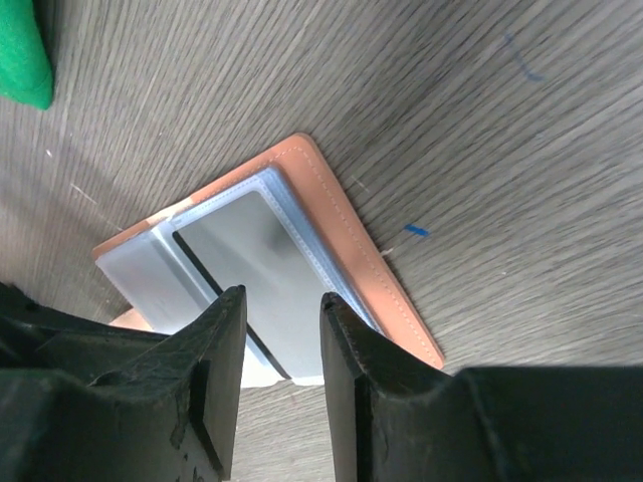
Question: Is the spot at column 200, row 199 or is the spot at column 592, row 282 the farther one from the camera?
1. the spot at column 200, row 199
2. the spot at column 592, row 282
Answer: 1

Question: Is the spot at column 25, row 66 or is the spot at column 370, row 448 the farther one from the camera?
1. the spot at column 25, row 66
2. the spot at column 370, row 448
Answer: 1

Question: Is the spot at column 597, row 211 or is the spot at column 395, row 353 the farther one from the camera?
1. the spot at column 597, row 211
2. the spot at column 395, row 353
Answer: 1

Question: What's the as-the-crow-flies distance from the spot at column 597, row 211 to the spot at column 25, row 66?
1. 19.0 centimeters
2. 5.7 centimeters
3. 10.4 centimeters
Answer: 1

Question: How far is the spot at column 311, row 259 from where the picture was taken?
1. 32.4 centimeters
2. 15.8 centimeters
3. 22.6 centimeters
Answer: 2

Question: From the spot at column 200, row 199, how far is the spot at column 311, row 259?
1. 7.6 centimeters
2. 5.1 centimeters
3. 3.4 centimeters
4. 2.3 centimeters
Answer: 2

